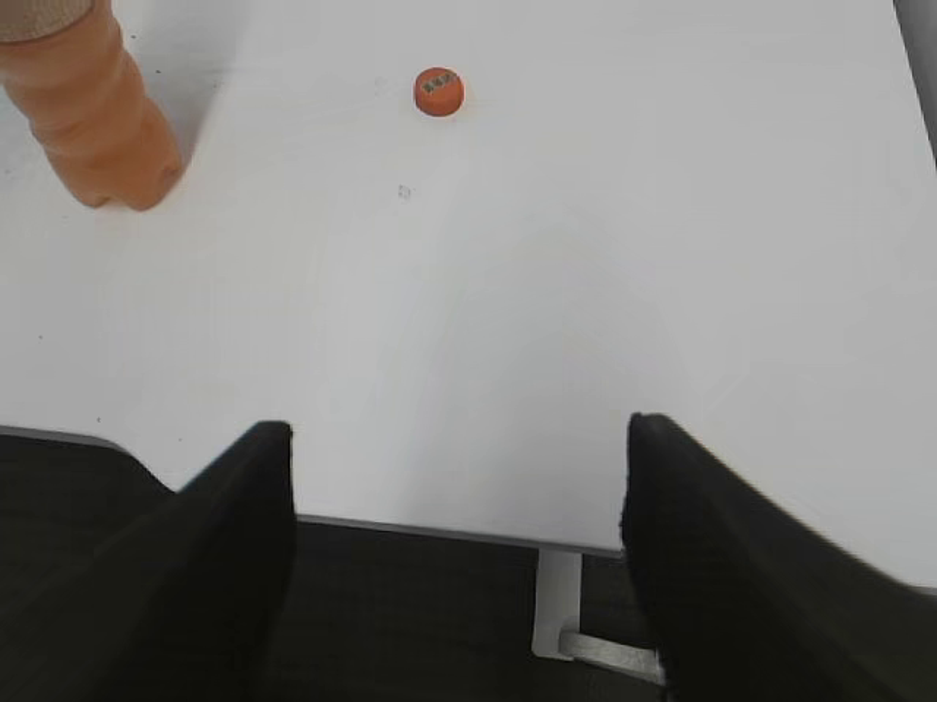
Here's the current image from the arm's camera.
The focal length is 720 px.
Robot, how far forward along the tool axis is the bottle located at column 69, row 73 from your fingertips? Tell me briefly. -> The bottle located at column 69, row 73 is 23.5 cm ahead.
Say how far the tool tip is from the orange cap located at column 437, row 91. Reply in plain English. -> About 35.7 cm from the orange cap located at column 437, row 91.
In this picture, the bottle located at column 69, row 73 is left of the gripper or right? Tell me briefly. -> The bottle located at column 69, row 73? left.
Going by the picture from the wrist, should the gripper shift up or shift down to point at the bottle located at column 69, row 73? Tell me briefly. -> Move the hand up.
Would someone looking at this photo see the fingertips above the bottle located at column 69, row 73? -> No.
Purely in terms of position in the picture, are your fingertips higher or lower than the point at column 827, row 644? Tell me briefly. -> The fingertips are higher in the picture.
